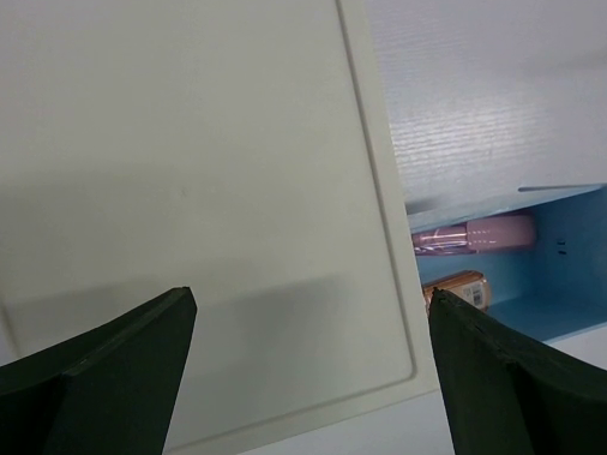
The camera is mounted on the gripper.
Operator: the spot at pixel column 486, row 450 further from lens than the spot at pixel column 457, row 109
Return a boolean.
Robot: false
Operator: Which object has the greater depth, the spot at pixel column 319, row 193 or the spot at pixel column 545, row 37? Use a full sentence.
Robot: For the spot at pixel column 319, row 193 versus the spot at pixel column 545, row 37, the deeper object is the spot at pixel column 545, row 37.
Operator: How far off is the spot at pixel column 161, row 138 from whoever took this picture in metres? Use a full sentence.
Robot: The photo places the spot at pixel column 161, row 138 at a depth of 0.188 m.
Operator: Give me the range from the camera to the spot at pixel column 540, row 87. In metres, please. Use a full sentence.
Robot: The spot at pixel column 540, row 87 appears at a camera distance of 0.376 m.
